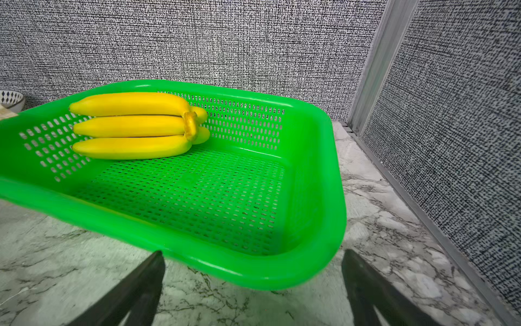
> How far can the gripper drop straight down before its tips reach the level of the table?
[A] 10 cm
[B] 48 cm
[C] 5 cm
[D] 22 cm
A
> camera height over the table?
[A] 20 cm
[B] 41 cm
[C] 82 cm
A
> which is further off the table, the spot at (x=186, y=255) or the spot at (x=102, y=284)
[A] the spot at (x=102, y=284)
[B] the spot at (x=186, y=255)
B
